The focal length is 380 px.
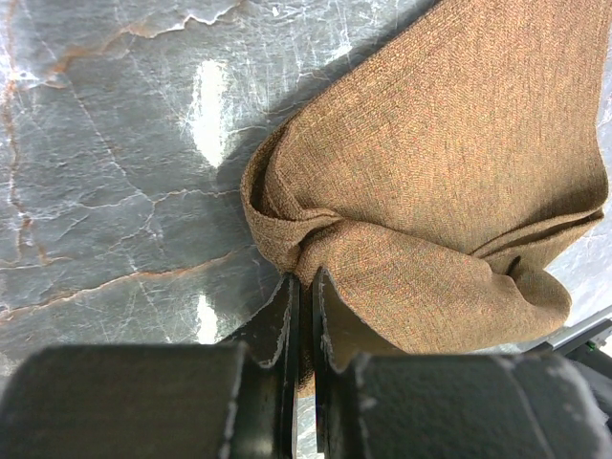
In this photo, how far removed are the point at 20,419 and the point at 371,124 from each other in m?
0.131

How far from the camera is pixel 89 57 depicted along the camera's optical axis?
0.089 meters

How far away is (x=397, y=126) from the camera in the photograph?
0.147 meters

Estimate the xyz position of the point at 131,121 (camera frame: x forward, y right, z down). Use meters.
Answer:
(0.100, -0.049, -0.029)

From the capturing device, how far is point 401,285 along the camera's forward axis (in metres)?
0.174

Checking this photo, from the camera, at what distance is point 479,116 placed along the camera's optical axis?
17.1 cm

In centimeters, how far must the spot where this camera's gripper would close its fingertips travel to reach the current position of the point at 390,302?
4.8

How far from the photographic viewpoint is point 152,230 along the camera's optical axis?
0.118 meters

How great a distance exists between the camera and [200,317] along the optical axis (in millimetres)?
144

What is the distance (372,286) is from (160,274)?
89 millimetres

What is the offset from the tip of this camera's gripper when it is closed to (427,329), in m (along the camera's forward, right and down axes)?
(0.038, 0.060, 0.031)

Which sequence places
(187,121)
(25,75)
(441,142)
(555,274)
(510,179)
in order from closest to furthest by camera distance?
(25,75) < (187,121) < (441,142) < (510,179) < (555,274)

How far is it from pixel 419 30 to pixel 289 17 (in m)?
0.051

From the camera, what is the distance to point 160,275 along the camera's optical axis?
12.7 cm

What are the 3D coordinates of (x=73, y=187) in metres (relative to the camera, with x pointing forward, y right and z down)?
(0.100, -0.064, -0.012)

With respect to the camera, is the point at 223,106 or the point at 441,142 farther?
the point at 441,142

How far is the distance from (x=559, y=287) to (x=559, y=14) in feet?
0.546

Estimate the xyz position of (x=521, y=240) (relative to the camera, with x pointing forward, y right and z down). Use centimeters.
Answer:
(23.2, 13.1, 0.6)

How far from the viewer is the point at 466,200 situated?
0.636 feet

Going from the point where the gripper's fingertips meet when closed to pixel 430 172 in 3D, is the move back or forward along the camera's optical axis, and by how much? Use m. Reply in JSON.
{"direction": "forward", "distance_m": 0.020}

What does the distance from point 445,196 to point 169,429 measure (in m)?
0.174

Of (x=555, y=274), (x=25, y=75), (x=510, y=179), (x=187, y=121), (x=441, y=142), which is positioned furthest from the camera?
(x=555, y=274)

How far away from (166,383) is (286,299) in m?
0.077

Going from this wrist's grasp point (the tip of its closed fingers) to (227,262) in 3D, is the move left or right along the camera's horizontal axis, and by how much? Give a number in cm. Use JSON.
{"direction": "left", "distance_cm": 3.0}

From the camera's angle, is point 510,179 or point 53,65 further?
point 510,179

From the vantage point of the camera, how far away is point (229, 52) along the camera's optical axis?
0.105 m

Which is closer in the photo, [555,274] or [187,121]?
[187,121]
